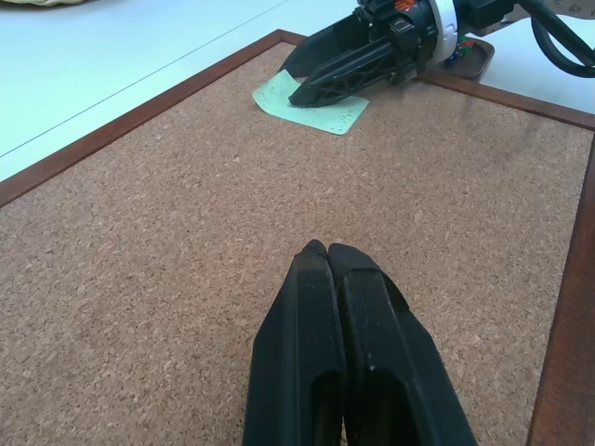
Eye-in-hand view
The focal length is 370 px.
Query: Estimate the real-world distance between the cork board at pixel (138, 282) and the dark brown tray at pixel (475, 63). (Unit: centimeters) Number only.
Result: 31.0
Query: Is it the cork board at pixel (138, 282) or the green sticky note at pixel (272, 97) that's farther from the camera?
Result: green sticky note
